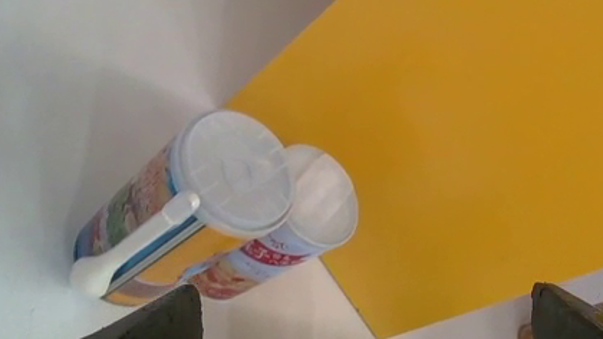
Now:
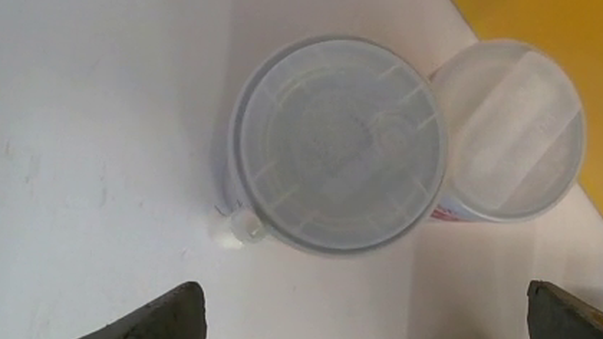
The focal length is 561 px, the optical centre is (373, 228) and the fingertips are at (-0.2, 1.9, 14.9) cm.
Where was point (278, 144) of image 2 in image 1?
[206, 160]
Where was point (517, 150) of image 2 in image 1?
[324, 203]
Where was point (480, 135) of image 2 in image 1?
[303, 191]
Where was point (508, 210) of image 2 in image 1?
[322, 240]
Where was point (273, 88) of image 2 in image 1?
[203, 130]
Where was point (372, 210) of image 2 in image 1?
[258, 205]
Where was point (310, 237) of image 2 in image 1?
[226, 213]
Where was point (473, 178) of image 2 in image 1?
[302, 213]
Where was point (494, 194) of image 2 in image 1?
[314, 226]
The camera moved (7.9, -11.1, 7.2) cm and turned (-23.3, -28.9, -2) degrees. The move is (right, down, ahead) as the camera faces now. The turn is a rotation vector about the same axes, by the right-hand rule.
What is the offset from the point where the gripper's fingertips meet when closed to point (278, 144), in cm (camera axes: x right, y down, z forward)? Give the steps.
In image 1: (206, 160)
Lens distortion: small
Without the rotation = (206, 160) rotated by (23.3, 28.9, 2) degrees = (504, -101)
Parallax in y = -101 − 144 = -245 px
Pixels from centre = -101 − 228 = -329 px
Depth = (focal length × move down − pixels from centre × move ahead) ÷ parallax = (561 × (-11.1) − (-329) × 7.2) ÷ (-245) = (-6227.1 − (-2368.8)) ÷ (-245) = -3858.3 ÷ (-245) = 15.7 cm
Right of the camera = (x − centre x) × depth ÷ focal length = (278 − 373) × 15.7 ÷ 561 = -2.7 cm
Down from the camera = (y − centre y) × depth ÷ focal length = (144 − 228) × 15.7 ÷ 561 = -2.4 cm
Offset = (right, down, depth) − fingertips = (-2.7, -2.4, 15.7) − (-0.2, 1.9, 14.9) = (-2.5, -4.3, 0.8) cm
Between the fingers? no
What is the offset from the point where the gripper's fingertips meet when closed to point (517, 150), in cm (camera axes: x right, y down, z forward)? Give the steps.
In image 1: (324, 203)
Lens distortion: small
Without the rotation = (324, 203) rotated by (23.3, 28.9, 2) degrees = (644, -61)
Parallax in y = -61 − 150 = -211 px
Pixels from centre = -61 − 228 = -289 px
Depth = (focal length × move down − pixels from centre × move ahead) ÷ parallax = (561 × (-11.1) − (-289) × 7.2) ÷ (-211) = (-6227.1 − (-2080.8)) ÷ (-211) = -4146.3 ÷ (-211) = 19.7 cm
Right of the camera = (x − centre x) × depth ÷ focal length = (517 − 373) × 19.7 ÷ 561 = 5.1 cm
Down from the camera = (y − centre y) × depth ÷ focal length = (150 − 228) × 19.7 ÷ 561 = -2.7 cm
Offset = (right, down, depth) − fingertips = (5.1, -2.7, 19.7) − (-0.2, 1.9, 14.9) = (5.3, -4.6, 4.8) cm
Between the fingers? no
